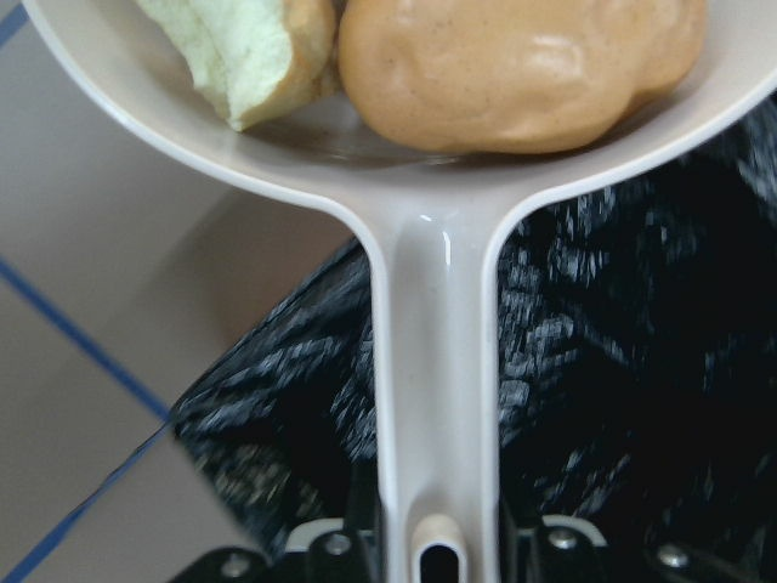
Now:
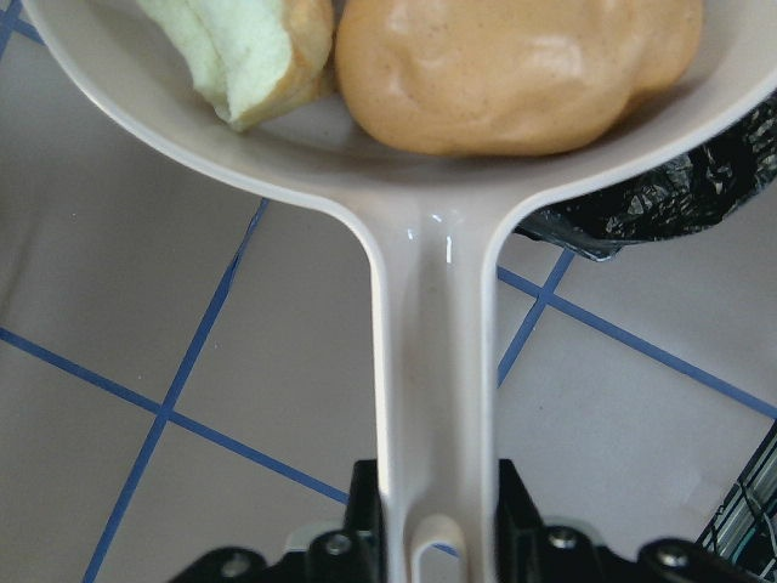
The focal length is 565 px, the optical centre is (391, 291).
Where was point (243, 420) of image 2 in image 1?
out of view
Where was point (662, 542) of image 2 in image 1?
on the gripper
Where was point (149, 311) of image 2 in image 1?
[51, 482]
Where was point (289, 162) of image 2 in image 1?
moved
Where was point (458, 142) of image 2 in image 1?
moved
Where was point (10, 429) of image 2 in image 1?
out of view
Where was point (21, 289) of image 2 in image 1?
out of view
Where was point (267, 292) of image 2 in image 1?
[186, 493]
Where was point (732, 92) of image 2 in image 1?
moved
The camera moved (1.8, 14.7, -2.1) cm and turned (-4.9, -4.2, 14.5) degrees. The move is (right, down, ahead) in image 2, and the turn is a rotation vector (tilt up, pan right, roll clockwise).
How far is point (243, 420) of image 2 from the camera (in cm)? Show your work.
Same point in image 1: out of view, so can't triangulate
Estimated depth ≈ 49.2 cm
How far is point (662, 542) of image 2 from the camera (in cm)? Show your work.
Same point in image 1: it moves with the camera, so can't triangulate
Estimated depth ≈ 10.7 cm
